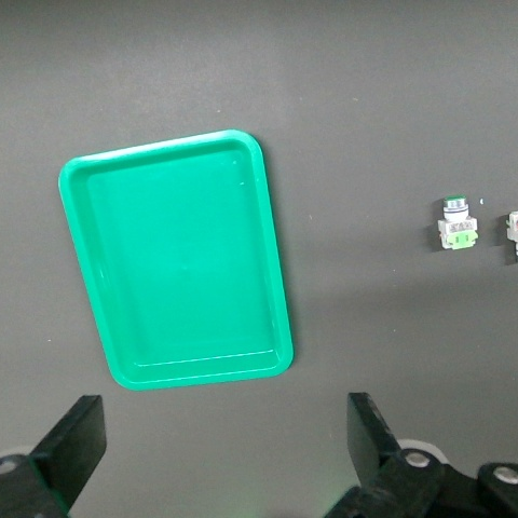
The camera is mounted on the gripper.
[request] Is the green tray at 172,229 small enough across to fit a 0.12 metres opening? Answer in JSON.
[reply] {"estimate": false}
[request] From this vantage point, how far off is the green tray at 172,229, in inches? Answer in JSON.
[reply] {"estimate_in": 22.1}
